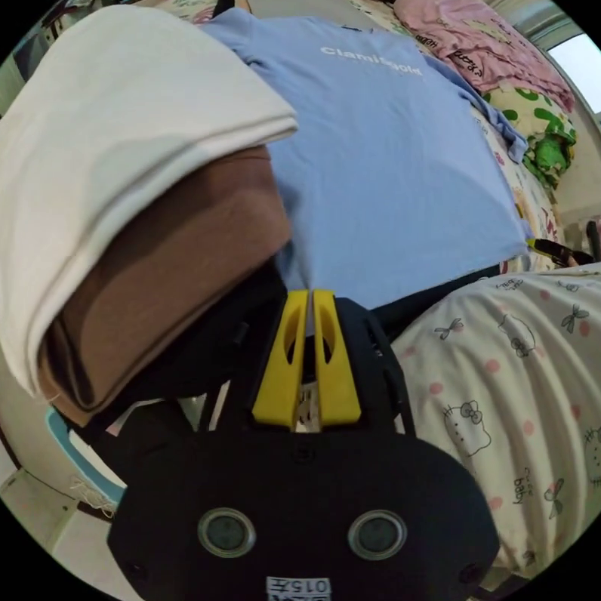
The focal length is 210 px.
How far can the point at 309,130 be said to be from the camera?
218 millimetres

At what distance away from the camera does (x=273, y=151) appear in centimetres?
20.6

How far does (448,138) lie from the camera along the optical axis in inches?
11.06

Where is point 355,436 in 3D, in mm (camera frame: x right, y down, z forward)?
(15, 39, 52)

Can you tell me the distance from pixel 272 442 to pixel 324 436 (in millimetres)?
14

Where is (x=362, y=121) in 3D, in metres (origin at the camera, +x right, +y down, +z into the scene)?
(0.090, -0.264, 0.236)

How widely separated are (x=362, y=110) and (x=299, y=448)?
1.299ft

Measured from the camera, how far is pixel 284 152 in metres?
0.209

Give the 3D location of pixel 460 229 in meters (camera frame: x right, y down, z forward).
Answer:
(0.257, -0.111, 0.267)

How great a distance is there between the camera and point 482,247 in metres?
0.286

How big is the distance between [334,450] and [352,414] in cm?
1.7

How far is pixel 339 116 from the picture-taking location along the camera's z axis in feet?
0.751

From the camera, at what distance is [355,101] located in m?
0.236

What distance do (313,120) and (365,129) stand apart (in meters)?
0.080

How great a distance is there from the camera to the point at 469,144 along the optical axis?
302mm

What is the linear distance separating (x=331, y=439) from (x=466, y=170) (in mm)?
492

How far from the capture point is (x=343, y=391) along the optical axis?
2.79 inches
